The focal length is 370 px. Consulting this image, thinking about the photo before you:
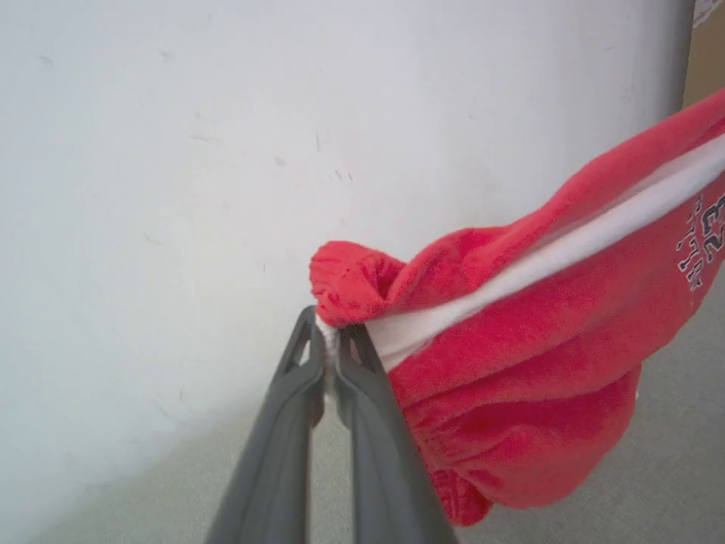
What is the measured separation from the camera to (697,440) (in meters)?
0.285

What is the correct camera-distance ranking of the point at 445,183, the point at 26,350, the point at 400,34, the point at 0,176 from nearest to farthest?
the point at 0,176, the point at 26,350, the point at 400,34, the point at 445,183

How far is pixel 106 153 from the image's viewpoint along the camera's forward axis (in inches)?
16.68

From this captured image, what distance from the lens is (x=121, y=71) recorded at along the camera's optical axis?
16.07 inches

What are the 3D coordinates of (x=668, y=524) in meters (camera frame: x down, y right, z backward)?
(0.172, 0.209, -0.244)

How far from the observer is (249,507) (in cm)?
5.2

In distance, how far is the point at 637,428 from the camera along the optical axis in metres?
0.303

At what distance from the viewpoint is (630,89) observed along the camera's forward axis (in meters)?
0.852

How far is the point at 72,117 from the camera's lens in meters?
0.399

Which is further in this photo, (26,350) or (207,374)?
(207,374)

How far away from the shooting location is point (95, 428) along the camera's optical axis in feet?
1.685

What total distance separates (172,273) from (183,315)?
2.60 inches

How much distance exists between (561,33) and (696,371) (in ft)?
2.126

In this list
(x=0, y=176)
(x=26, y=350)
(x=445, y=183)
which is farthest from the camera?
(x=445, y=183)

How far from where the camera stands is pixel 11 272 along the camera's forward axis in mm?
411

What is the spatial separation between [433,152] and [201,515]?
0.603 m

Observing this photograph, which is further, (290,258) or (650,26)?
(650,26)

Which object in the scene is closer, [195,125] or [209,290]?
[195,125]

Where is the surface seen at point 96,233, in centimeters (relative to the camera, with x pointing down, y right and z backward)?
(-4.9, -33.0, -44.3)

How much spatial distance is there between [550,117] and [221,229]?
665mm

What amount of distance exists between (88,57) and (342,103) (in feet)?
1.017

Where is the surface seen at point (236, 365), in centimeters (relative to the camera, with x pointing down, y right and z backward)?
(15.3, -20.6, -59.3)

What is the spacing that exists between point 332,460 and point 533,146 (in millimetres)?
703
